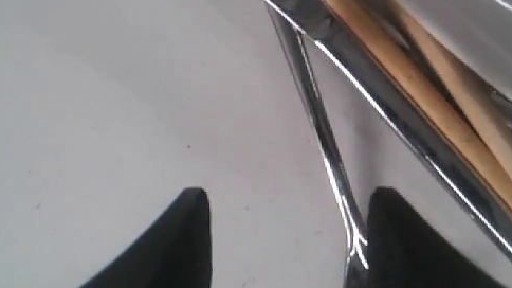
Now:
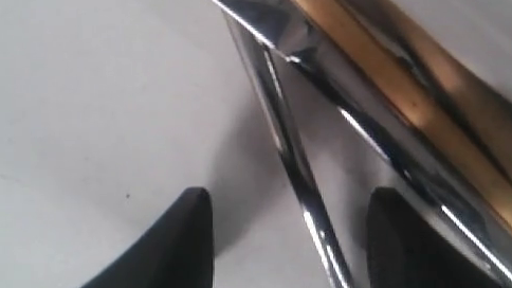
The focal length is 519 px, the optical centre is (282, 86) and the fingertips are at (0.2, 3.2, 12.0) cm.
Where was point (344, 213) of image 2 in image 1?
[355, 164]
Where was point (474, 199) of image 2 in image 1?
[454, 155]
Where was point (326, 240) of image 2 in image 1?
[340, 186]
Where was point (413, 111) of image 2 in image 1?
[407, 82]
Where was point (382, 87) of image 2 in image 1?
[385, 62]
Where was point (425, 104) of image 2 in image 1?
[418, 78]
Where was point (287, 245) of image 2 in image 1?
[309, 188]
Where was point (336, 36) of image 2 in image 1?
[353, 26]
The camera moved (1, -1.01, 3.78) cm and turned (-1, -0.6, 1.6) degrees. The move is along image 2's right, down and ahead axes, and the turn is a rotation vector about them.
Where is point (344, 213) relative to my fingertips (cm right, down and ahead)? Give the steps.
Match in image 1: (355, 164)
Lens distortion: small
Corrected for the turn = (355, 164) rotated by (1, 0.6, -1.6) degrees = (362, 153)
Disparity in y = 153 - 213 = -60 px
Pixels from centre = 153 - 86 = 67 px
Depth = (focal length * move down - pixels from centre * move ahead) / disparity = (519 * (-1.01) - 67 * 3.78) / (-60) = (-524.19 - 253.26) / (-60) = -777.45 / (-60) = 13.0 cm
Right of the camera = (x - centre x) * depth / focal length = (344 - 282) * 13.0 / 519 = 1.6 cm
Down from the camera = (y - centre y) * depth / focal length = (213 - 86) * 13.0 / 519 = 3.2 cm
From the fingertips = (right, down, depth) - fingertips = (1.6, 3.2, 13.0) - (0.2, 3.2, 12.0) = (1.4, 0.0, 1.0) cm
Would closing now pinch that exact spot? maybe
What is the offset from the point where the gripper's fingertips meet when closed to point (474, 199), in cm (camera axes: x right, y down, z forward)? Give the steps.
Match in image 1: (454, 155)
Lens distortion: small
Corrected for the turn = (454, 155) rotated by (1, 0.6, -1.6) degrees = (461, 141)
Disparity in y = 141 - 199 = -58 px
Pixels from centre = 141 - 86 = 55 px
Depth = (focal length * move down - pixels from centre * move ahead) / disparity = (519 * (-1.01) - 55 * 3.78) / (-58) = (-524.19 - 207.9) / (-58) = -732.09 / (-58) = 12.6 cm
Right of the camera = (x - centre x) * depth / focal length = (474 - 282) * 12.6 / 519 = 4.7 cm
Down from the camera = (y - centre y) * depth / focal length = (199 - 86) * 12.6 / 519 = 2.7 cm
From the fingertips = (right, down, depth) - fingertips = (4.7, 2.7, 12.6) - (0.2, 3.2, 12.0) = (4.5, -0.5, 0.6) cm
Would closing now pinch that exact spot? maybe
